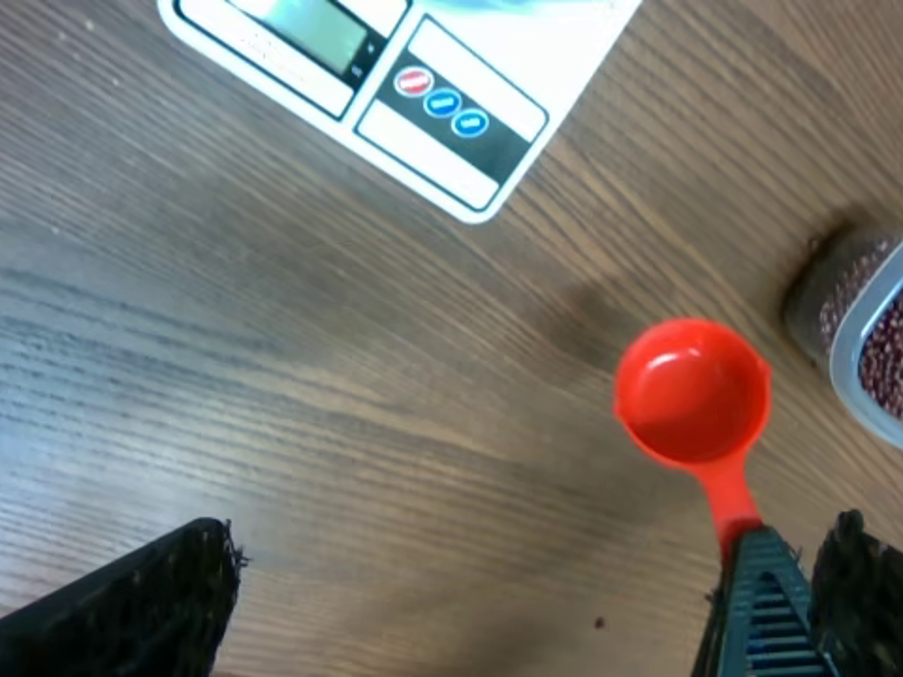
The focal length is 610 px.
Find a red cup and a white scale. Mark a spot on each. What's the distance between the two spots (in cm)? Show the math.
Red cup: pixel (693, 375), depth ~ 27.1 cm
White scale: pixel (439, 83), depth ~ 25.4 cm
Difference in the image plane ~ 16.4 cm
Depth difference = 27.1 - 25.4 = 1.7 cm
Straight-line distance = sqrt(difference in the image plane**2 + depth difference**2) = sqrt(16.4**2 + 1.7**2) = 16.5 cm
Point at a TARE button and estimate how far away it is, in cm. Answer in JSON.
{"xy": [471, 121], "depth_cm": 26.4}
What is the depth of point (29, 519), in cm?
28.3
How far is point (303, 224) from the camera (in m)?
0.275
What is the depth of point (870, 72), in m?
0.350
